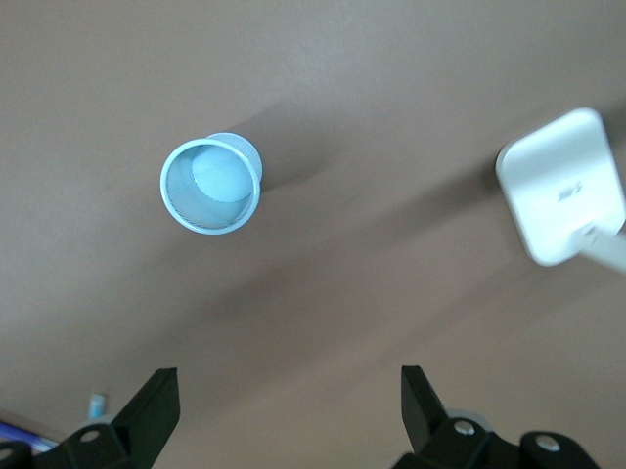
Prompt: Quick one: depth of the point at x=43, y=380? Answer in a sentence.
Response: The range from the camera to the point at x=43, y=380 is 0.519 m.

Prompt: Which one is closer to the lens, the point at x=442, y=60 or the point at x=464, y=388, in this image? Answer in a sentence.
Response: Looking at the point at x=442, y=60 and the point at x=464, y=388, what sits nearer the lens is the point at x=442, y=60.

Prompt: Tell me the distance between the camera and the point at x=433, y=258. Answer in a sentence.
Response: The distance between the lens and the point at x=433, y=258 is 0.480 m.

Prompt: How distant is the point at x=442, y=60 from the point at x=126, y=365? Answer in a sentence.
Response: A string stretched from the point at x=126, y=365 to the point at x=442, y=60 would measure 0.552 m.

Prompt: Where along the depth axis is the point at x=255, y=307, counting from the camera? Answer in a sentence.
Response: In this image, the depth of the point at x=255, y=307 is roughly 0.494 m.

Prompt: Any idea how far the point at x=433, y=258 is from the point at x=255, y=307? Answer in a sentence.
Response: From the point at x=433, y=258 to the point at x=255, y=307 it is 0.237 m.

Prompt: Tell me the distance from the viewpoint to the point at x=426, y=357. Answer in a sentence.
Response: From where the picture was taken, the point at x=426, y=357 is about 0.529 m away.

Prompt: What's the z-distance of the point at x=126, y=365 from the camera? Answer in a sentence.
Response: The estimated depth of the point at x=126, y=365 from the camera is 0.516 m.

